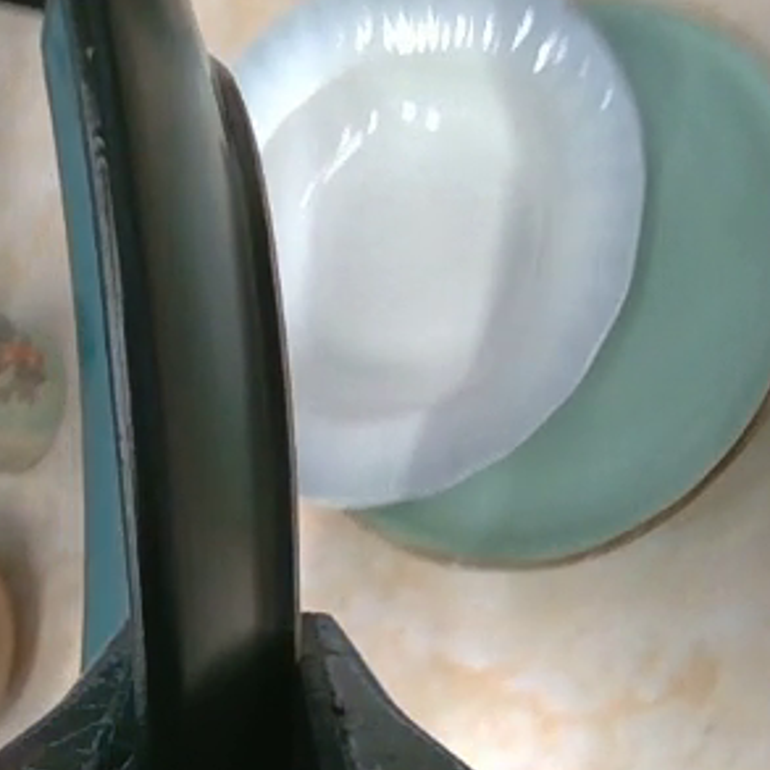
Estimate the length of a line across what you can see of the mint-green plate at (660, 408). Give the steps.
Actual size ≈ 17.6 cm
Edges: (517, 563), (743, 45)
Apparent size = √((743 - 517)² + (563 - 45)²) = 565 px
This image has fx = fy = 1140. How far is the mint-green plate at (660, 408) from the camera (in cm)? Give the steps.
Depth = focal length · actual size / apparent size = 1140 · 17.6 / 565 = 35.5 cm
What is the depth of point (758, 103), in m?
0.345
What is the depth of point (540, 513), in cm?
37.6
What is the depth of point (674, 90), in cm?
36.7
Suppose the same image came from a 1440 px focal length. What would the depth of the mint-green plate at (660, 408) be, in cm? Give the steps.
Depth = focal length · actual size / apparent size = 1440 · 17.6 / 565 = 44.9 cm
